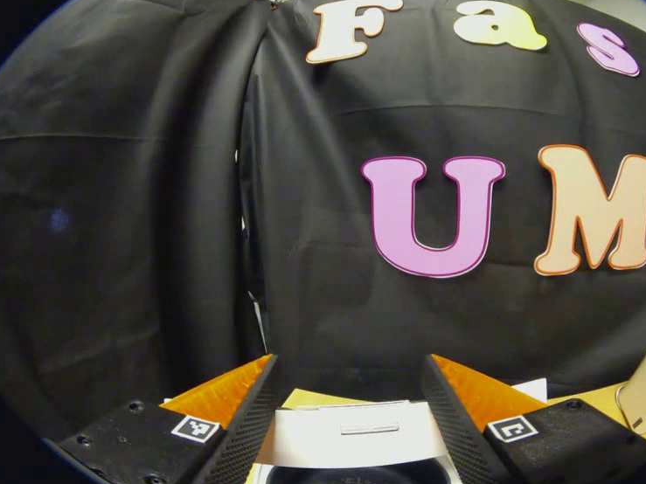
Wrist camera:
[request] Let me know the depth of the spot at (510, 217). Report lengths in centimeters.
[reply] 44.8
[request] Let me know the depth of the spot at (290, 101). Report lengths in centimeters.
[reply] 60.6
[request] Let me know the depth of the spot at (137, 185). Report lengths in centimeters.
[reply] 38.1
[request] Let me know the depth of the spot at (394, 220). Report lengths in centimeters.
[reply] 56.1
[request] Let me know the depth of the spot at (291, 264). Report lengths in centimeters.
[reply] 62.2
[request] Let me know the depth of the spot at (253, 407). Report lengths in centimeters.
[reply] 9.4
